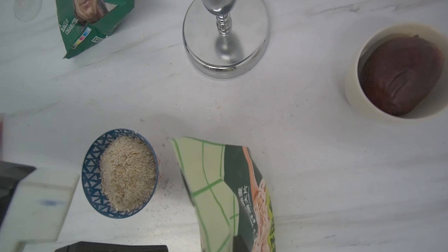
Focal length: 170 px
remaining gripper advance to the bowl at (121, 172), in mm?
130
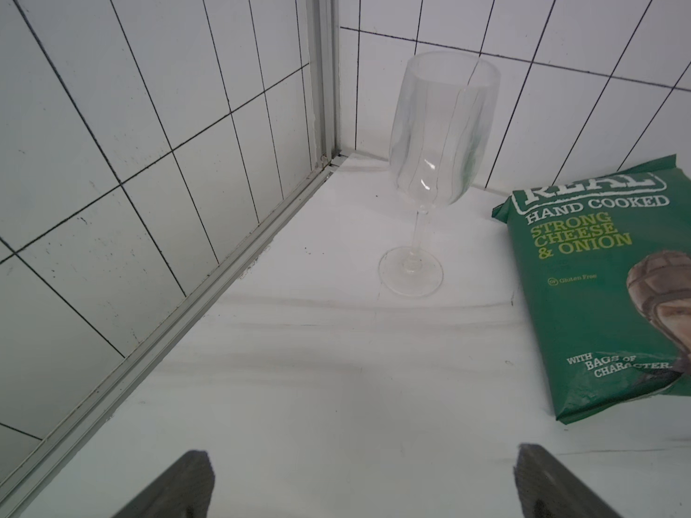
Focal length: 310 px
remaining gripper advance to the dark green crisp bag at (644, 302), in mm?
150
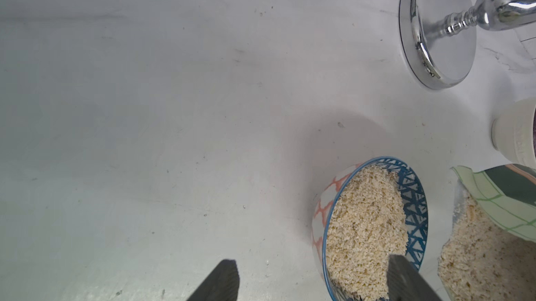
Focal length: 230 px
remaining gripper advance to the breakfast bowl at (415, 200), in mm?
100
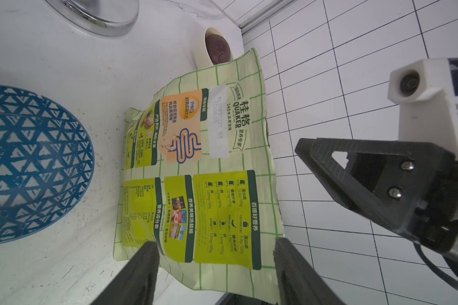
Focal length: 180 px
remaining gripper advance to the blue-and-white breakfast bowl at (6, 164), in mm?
87
